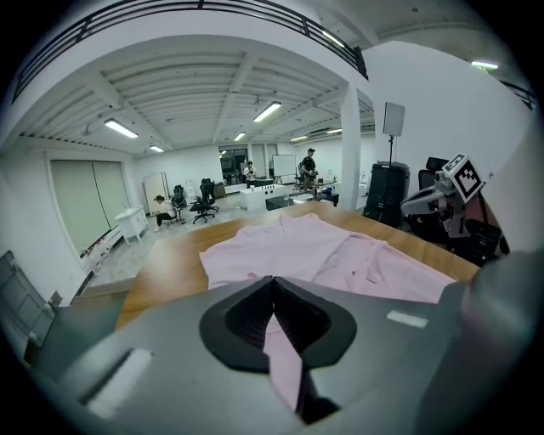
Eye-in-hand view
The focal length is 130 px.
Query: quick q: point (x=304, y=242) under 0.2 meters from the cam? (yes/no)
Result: no
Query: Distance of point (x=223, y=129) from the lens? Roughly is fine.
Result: ~4.1 meters
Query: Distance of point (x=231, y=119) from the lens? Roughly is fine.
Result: ~3.3 meters
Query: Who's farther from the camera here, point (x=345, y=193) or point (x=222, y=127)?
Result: point (x=222, y=127)
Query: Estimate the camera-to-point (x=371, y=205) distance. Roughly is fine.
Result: ~1.7 meters
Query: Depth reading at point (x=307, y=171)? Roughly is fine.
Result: ~3.7 meters
